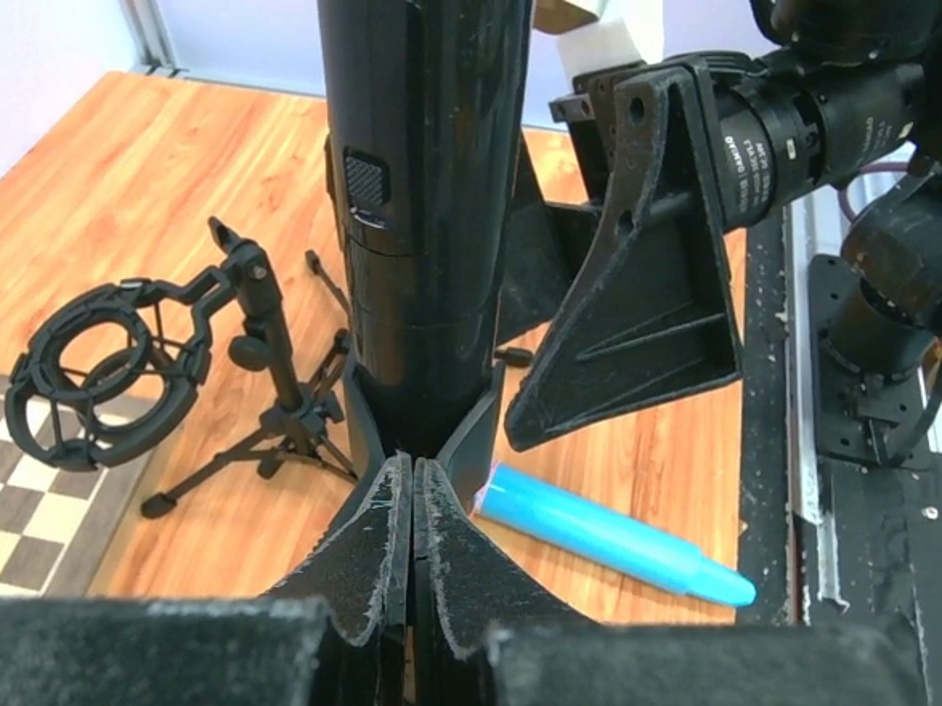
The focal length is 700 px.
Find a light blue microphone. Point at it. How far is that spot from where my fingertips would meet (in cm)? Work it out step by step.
Where the fingertips would meet: pixel (412, 473), depth ≈ 14.9 cm
Light blue microphone: pixel (609, 538), depth ≈ 41.4 cm
Forward = object depth - fingertip depth = 41.4 - 14.9 = 26.5 cm
Right of the fingertips ≈ 11.5 cm
Down from the fingertips ≈ 7.0 cm
Total distance = √(forward² + right² + down²) = √(26.5² + 11.5² + 7.0²) = 29.7 cm
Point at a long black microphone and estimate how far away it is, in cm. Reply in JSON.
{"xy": [424, 193], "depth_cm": 12.6}
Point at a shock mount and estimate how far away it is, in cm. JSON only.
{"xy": [201, 360], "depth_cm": 30.6}
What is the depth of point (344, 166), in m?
0.130
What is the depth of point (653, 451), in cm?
48.3
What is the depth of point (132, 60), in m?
0.831
